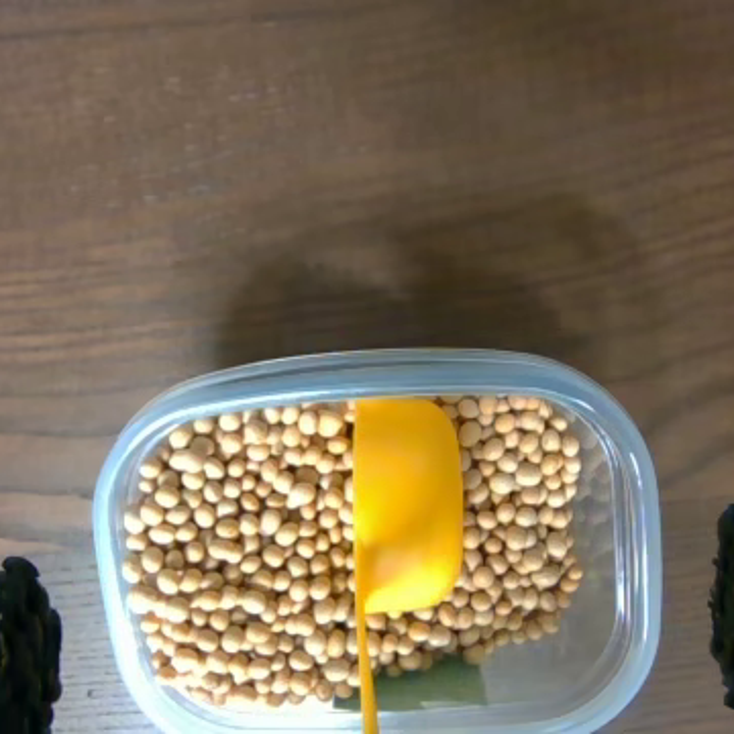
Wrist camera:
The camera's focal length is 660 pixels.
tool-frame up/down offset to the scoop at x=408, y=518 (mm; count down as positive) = 52
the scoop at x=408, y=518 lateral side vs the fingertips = right
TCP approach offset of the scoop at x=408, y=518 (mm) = 87
